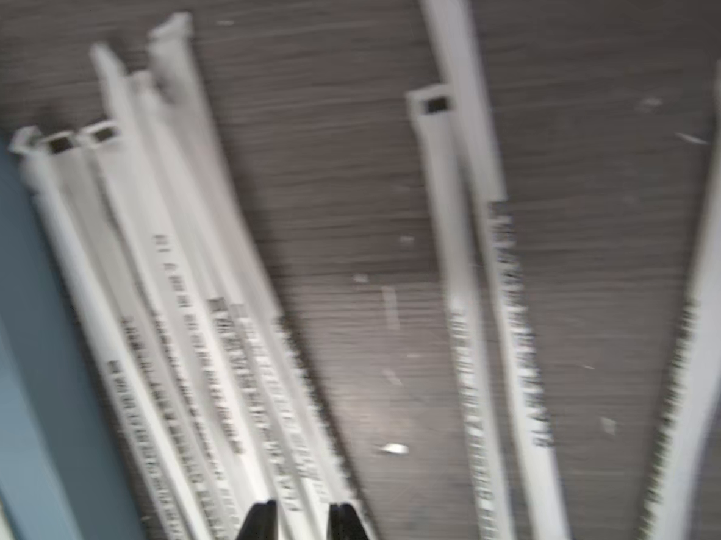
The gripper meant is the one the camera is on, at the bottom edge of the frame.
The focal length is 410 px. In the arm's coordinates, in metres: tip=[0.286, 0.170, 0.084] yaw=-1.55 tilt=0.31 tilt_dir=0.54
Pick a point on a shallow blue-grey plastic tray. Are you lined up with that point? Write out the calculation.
Shallow blue-grey plastic tray: pixel (36, 417)
Where the gripper would land: (346, 382)
Error right in the picture ≈ -0.104 m
Error up in the picture ≈ 0.000 m
Picture right, in the arm's axes = (cos(yaw), sin(yaw)) = (cos(-1.55), sin(-1.55)) = (0.021, -1.000)
Picture up, in the arm's axes = (-sin(yaw), cos(yaw)) = (1.000, 0.021)
Move = error right × picture right + error up × picture up = -0.104 × (0.021, -1.000) + 0.000 × (1.000, 0.021) = (-0.002, 0.104) m
Goal = tip + move = (0.286, 0.170) + (-0.002, 0.104) = (0.284, 0.274) m
Length of the move = √((-0.002)² + 0.104²) = 0.104 m
Lined up (within 0.02 m)? 0.104 ≥ 0.02, so no
